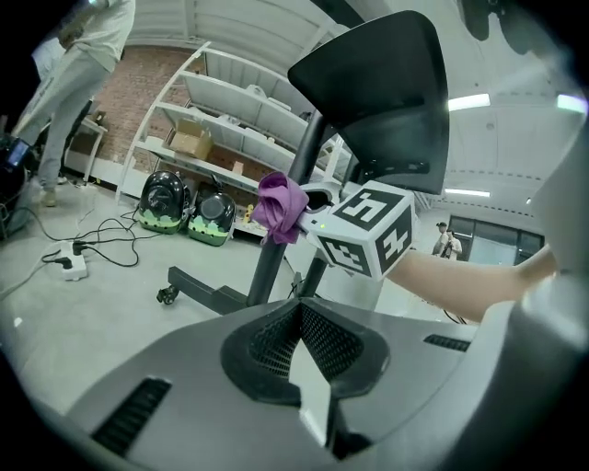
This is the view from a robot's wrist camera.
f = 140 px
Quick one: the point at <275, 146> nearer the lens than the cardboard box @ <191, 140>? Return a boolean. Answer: False
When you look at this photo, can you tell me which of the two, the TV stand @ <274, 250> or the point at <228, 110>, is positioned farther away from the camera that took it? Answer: Probably the point at <228, 110>.
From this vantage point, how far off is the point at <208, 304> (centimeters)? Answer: Approximately 30.4 cm.
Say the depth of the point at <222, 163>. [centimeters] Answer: The camera is 157.0 cm from the point at <222, 163>.
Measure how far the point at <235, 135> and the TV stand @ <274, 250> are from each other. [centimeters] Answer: I'd say 143.9 cm.
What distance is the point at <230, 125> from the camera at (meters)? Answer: 1.003 m, roughly.
